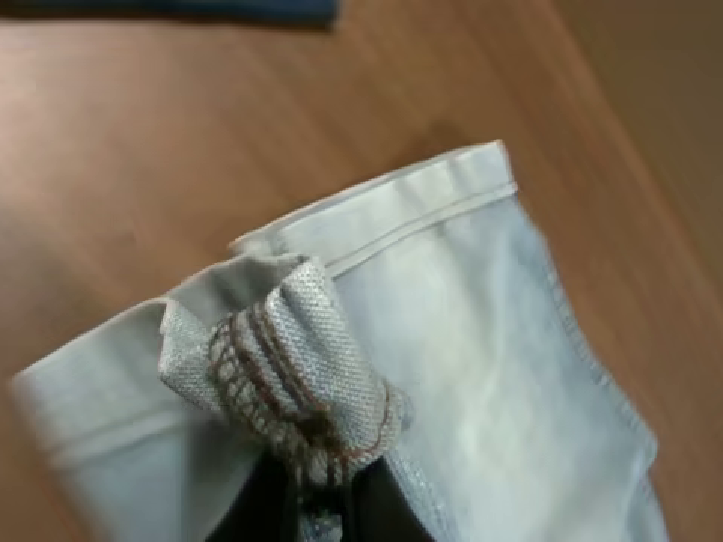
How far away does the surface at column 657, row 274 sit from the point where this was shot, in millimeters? 421
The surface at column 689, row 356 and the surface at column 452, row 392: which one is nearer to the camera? surface at column 452, row 392
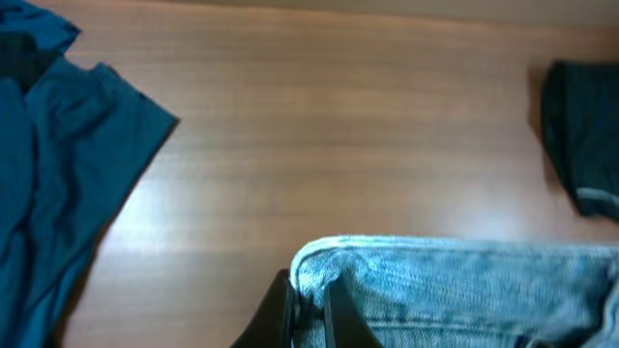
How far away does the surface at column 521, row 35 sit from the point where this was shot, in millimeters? 545
